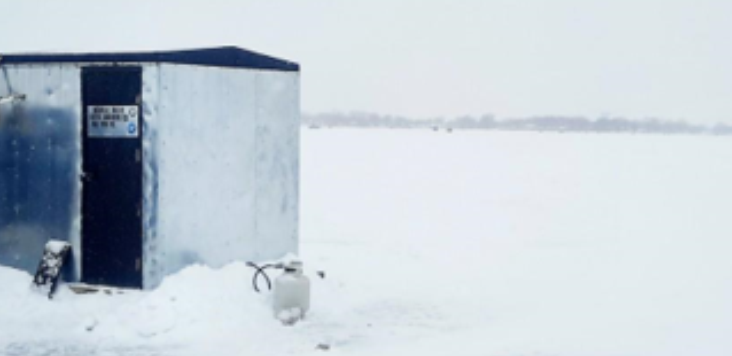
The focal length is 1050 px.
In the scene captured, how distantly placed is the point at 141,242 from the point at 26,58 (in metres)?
2.99

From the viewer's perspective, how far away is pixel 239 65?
13193mm

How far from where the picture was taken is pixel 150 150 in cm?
1216

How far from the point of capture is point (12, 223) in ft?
44.1

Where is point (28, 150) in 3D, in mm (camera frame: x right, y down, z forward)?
(-4146, -342, 13270)

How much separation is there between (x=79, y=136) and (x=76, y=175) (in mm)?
464

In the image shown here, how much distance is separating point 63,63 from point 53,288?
2.69m

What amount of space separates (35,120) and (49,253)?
1.69 m

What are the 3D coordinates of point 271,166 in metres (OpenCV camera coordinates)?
(-1.22, -0.15, 13.61)

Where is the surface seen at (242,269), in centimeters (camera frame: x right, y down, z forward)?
(-148, 109, 1260)

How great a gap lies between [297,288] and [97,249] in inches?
100

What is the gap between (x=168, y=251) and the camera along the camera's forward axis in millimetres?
12260

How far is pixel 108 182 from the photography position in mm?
12500

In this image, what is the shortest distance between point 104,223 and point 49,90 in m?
1.88

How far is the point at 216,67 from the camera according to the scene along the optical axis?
507 inches

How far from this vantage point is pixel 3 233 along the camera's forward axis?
44.3 feet

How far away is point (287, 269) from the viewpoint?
11.7 meters

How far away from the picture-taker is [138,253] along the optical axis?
12218 millimetres
